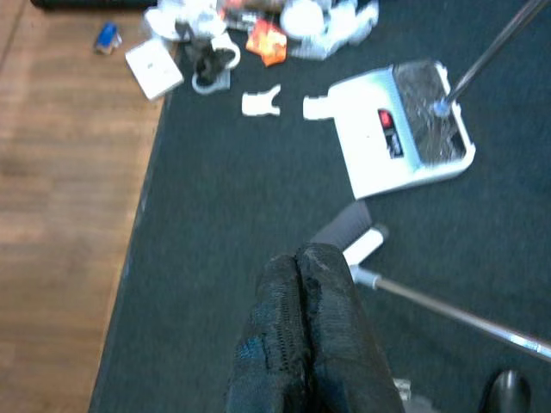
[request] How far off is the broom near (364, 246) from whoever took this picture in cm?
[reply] 69.0 cm
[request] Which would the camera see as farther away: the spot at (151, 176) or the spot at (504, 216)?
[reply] the spot at (151, 176)
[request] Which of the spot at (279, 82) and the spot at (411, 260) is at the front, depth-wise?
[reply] the spot at (411, 260)
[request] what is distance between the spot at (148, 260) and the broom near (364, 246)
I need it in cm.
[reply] 46.9 cm
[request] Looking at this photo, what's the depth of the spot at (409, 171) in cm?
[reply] 73.7 cm
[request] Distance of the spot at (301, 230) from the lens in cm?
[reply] 74.0 cm
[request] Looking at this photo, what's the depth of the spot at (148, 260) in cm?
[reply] 76.9 cm
